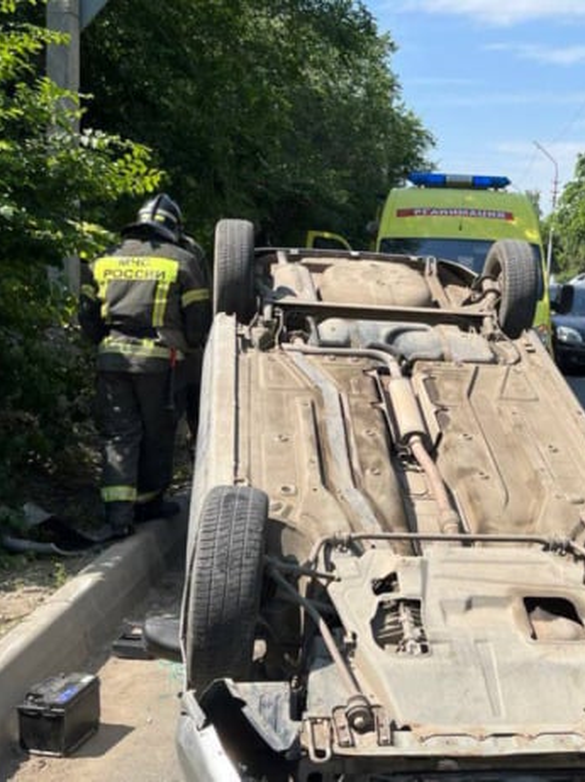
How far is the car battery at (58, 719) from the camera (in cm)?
379.3
